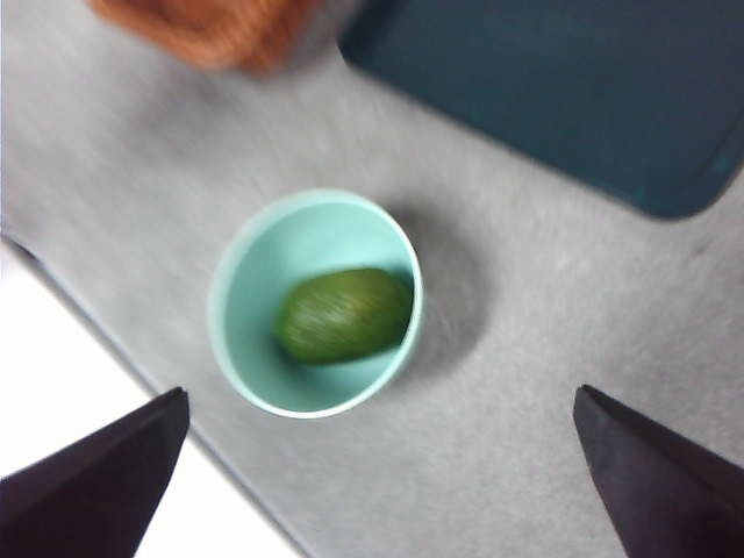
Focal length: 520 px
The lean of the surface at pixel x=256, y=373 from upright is 19 degrees.
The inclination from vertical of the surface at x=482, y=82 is 89 degrees.
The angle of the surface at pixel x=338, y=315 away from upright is 75 degrees.
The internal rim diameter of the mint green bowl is 10.8 cm.
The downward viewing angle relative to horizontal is 64 degrees.
